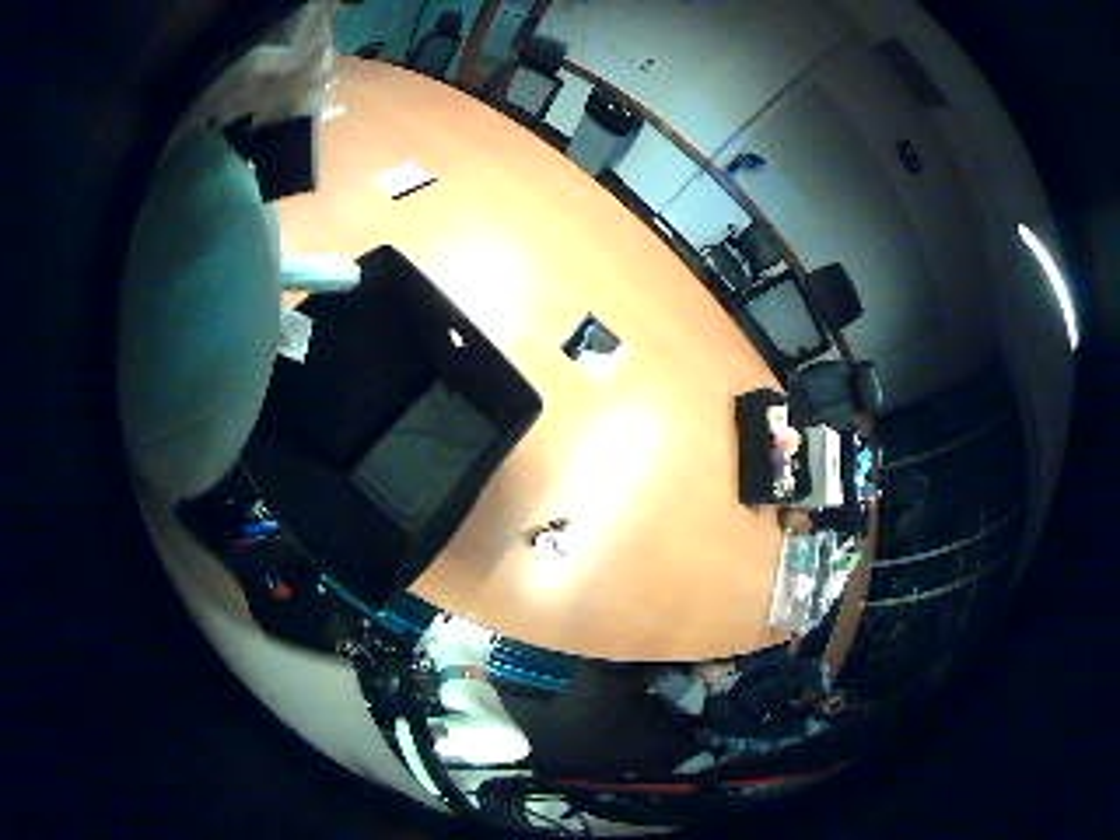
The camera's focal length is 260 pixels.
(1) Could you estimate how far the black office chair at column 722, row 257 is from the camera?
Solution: 81.3 inches
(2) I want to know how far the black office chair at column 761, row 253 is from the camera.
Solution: 81.7 inches
